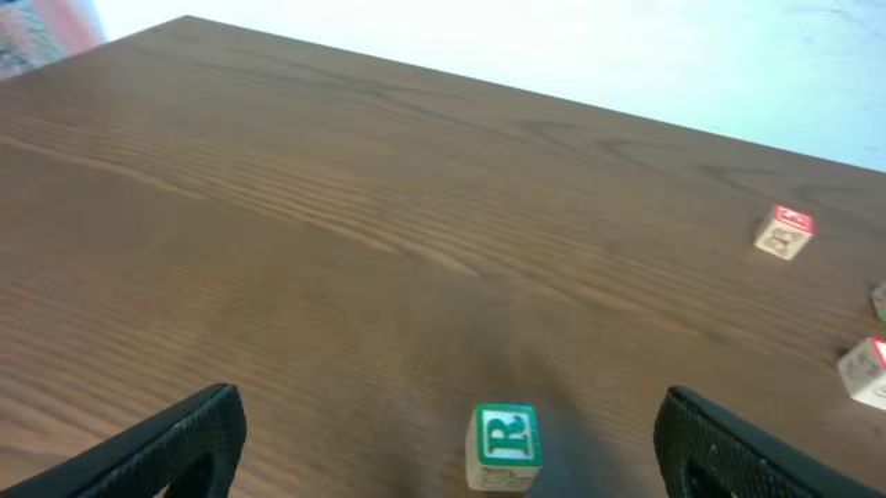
Which is nearer the gripper, the cube at pixel (863,364) or the block at pixel (785,230)? Answer in a sentence. Answer: The cube — that one's closer.
